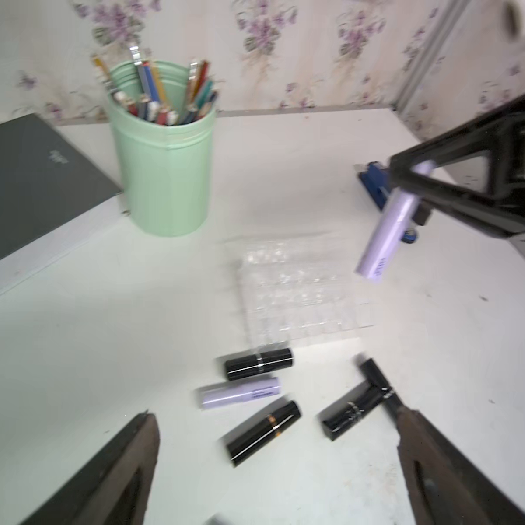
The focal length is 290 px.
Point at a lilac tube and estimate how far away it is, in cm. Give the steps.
Location: (257, 389)
Endpoints: (201, 401), (279, 384)
Apparent span = √((279 - 201)² + (401 - 384)²) = 80 px
Real span ≈ 8.0 cm
Depth = focal length × real span / apparent span = 290 × 8.0 / 80 = 29.0 cm
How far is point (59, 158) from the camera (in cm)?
35.6
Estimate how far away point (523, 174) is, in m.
0.151
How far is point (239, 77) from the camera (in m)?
0.561
